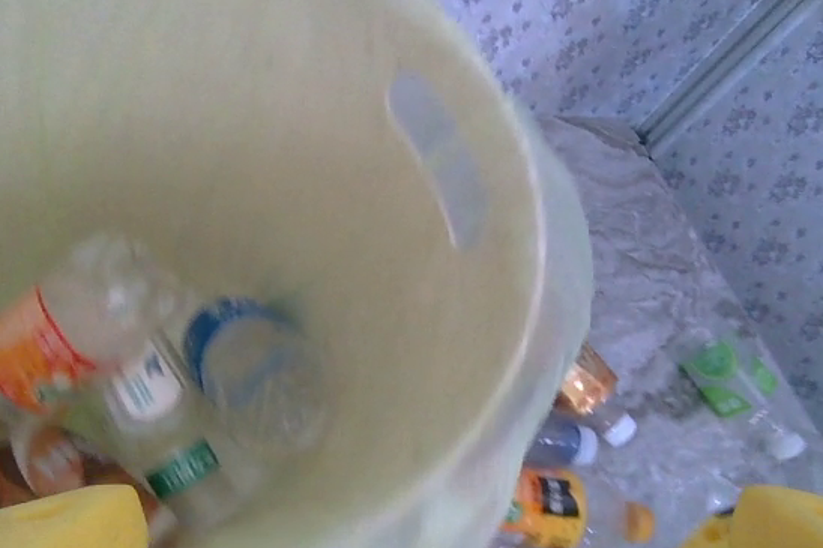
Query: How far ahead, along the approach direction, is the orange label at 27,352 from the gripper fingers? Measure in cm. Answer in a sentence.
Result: Looking down the gripper's axis, the fingertips are behind the orange label at 27,352 by 17.0 cm.
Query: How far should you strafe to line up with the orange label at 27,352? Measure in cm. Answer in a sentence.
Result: With respect to the gripper tips, the lateral displacement of the orange label at 27,352 is 19.5 cm to the left.
